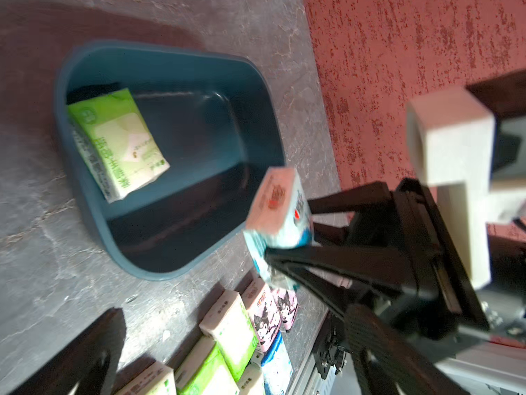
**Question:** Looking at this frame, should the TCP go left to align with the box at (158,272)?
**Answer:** Yes.

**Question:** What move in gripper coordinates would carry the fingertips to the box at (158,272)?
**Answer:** Left: 54 millimetres, down: 38 millimetres, forward: 59 millimetres.

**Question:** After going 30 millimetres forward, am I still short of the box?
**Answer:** Yes.

